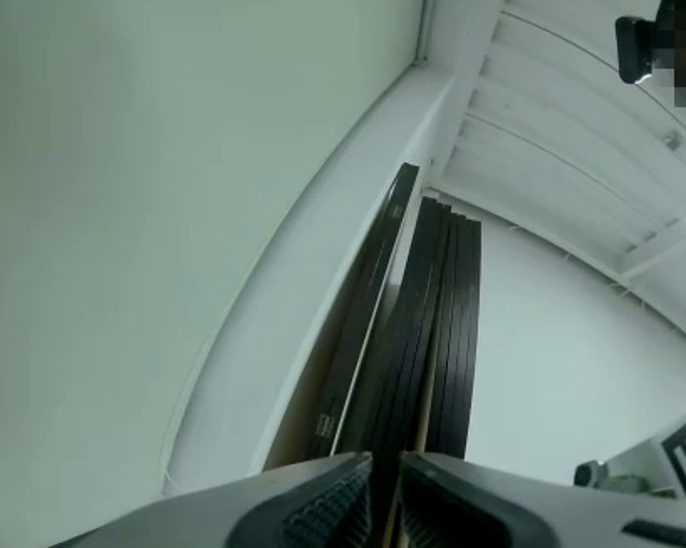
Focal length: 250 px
<question>camera to point (512, 399) distance pls
Give it in m.</question>
<answer>approx. 1.34 metres</answer>
<question>Estimate depth: point (602, 324). Give it in m.</question>
<answer>approx. 1.52 metres</answer>
<question>Between point (584, 173) and point (525, 250), what's closest to the camera?</question>
<answer>point (584, 173)</answer>
<question>Tell me the distance from the viewpoint to point (512, 134). Give it in m.</question>
<answer>approx. 1.44 metres</answer>
<question>Please report the distance between the lens and point (614, 346). Give it in m.</question>
<answer>approx. 1.41 metres</answer>
<question>distance camera point (550, 421)
Give it in m.</question>
<answer>approx. 1.24 metres</answer>
